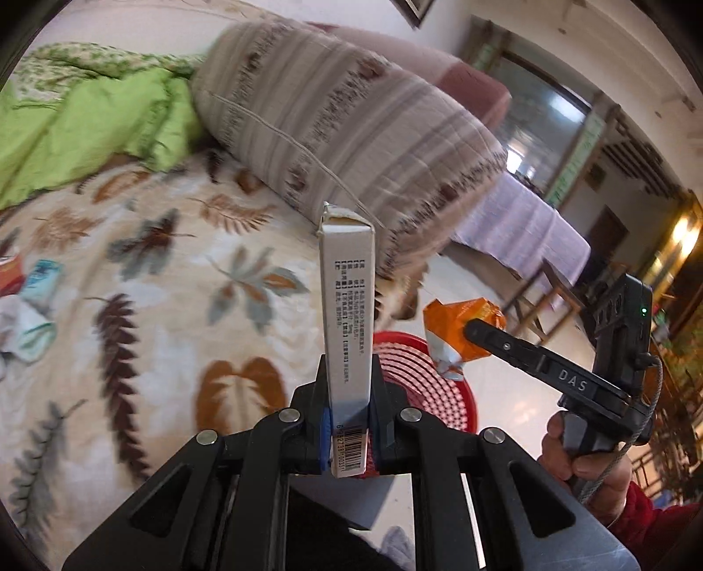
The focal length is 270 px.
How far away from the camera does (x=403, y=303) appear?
0.638 meters

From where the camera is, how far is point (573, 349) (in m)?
1.689

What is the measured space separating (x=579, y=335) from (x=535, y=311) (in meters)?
1.509

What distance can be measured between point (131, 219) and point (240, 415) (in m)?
0.355

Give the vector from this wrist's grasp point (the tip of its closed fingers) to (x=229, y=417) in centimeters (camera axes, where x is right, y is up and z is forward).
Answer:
(-11.6, -8.4, 9.0)

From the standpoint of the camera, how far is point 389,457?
65 millimetres

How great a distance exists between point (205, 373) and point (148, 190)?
1.305ft

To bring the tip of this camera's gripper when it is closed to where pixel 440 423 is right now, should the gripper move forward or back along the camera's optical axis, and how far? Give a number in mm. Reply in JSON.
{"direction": "back", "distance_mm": 57}

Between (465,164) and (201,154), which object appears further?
(201,154)

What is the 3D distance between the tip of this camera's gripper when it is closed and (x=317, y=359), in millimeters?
201

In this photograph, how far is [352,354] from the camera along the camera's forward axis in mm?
79

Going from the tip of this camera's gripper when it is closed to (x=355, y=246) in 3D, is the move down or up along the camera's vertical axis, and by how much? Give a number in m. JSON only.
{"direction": "up", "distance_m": 0.046}

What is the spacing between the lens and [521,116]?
250.0cm

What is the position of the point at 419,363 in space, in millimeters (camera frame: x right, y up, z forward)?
(110, -111, 409)

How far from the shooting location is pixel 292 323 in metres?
0.338

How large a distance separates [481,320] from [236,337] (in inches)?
9.78

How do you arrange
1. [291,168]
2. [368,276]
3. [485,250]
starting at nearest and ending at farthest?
[368,276] → [291,168] → [485,250]

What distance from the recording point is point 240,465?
62 millimetres

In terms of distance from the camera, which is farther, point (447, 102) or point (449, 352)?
point (447, 102)

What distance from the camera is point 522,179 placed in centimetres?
260.7

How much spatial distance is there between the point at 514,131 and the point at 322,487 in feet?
13.185

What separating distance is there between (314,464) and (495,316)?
7.67 inches

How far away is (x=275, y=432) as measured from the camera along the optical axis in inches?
2.73

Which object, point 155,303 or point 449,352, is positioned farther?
point 155,303

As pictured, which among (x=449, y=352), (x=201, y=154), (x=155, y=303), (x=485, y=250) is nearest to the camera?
(x=449, y=352)

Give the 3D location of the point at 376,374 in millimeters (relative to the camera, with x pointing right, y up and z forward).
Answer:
(10, -31, 101)

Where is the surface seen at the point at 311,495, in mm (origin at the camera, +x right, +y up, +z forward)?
(-58, -305, 320)
